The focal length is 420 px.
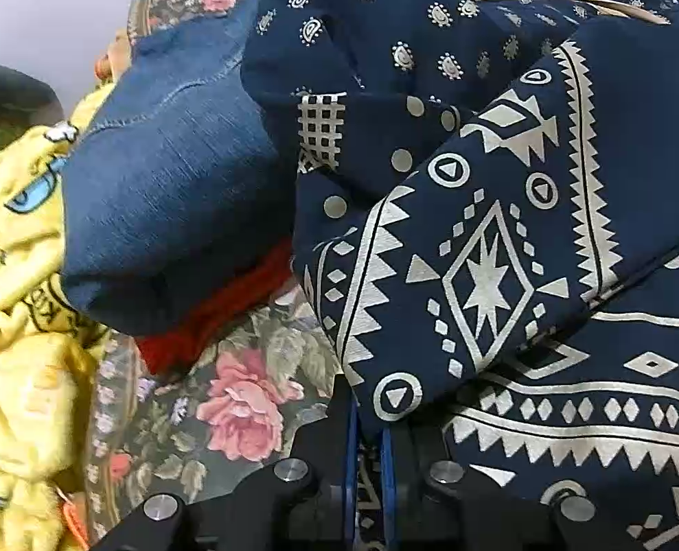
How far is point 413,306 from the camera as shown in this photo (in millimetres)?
104

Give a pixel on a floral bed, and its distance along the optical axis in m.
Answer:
(204, 409), 0.185 m

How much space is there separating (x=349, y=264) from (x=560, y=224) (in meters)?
0.062

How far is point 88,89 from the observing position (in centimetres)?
124.8

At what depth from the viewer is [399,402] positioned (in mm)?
97

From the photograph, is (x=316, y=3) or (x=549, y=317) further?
(x=316, y=3)

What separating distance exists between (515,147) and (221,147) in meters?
0.109

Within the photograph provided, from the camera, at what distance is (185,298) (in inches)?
7.88

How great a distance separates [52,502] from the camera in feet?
0.661

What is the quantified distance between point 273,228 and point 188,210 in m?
0.042

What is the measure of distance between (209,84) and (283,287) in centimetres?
12.3

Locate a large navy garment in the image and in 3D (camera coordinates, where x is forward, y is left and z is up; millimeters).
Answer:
(677,377), at (78, -84, -25)

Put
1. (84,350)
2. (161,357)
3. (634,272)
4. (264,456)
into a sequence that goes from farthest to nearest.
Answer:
(84,350)
(161,357)
(264,456)
(634,272)

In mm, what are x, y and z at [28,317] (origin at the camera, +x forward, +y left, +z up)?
(244, 227, -29)

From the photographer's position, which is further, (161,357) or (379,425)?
(161,357)

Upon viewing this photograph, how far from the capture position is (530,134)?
0.381 feet

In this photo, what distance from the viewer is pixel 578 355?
0.314 ft

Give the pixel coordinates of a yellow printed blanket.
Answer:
[5, 335]

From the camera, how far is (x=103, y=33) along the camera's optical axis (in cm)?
111.0

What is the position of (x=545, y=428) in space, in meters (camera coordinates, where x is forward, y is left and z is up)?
(0.088, -0.049, -0.037)
